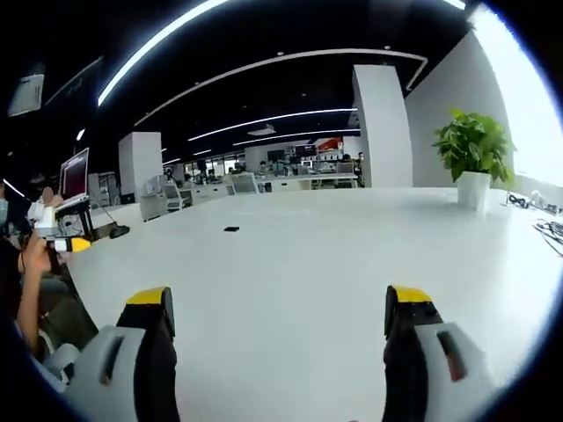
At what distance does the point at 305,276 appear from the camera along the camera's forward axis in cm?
24.2

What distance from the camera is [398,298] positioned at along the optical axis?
0.076 meters

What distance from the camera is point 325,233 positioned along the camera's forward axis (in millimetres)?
392

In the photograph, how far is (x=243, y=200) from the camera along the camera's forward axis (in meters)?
0.975

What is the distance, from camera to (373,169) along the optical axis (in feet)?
8.015

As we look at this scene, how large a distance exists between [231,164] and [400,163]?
14.327 feet

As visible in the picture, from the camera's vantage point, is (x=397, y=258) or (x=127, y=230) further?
(x=127, y=230)

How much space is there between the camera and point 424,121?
233.9 centimetres

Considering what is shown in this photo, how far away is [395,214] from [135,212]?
98.00 inches

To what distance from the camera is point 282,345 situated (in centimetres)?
13.2

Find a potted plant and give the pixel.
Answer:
(472, 157)

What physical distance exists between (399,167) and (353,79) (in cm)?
168.9

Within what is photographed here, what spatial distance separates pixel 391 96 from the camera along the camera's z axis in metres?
2.019

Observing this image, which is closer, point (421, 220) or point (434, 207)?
point (421, 220)

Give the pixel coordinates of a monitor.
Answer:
(75,174)

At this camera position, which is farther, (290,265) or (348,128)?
(348,128)

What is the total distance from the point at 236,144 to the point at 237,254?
5.245 m

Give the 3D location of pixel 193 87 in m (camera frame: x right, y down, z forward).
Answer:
(-1.618, -2.288, 2.619)

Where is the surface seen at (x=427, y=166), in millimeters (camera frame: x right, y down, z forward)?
(2698, -797, 2535)
